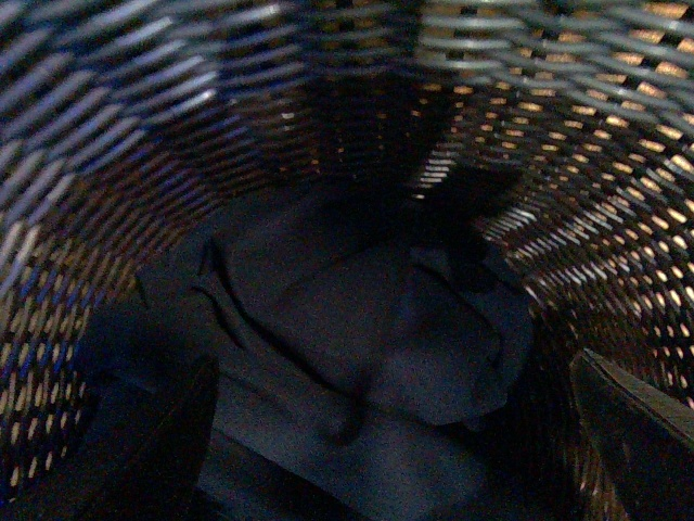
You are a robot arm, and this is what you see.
the spot at pixel (648,442) or the spot at pixel (415,402) farther away ... spot at pixel (415,402)
nearer the camera, the spot at pixel (206,204) or the spot at pixel (64,359) ... spot at pixel (64,359)
the spot at pixel (576,365) depth value (cm) ... 9.9
closer to viewer the spot at pixel (464,405) vs the spot at pixel (349,61) ... spot at pixel (349,61)
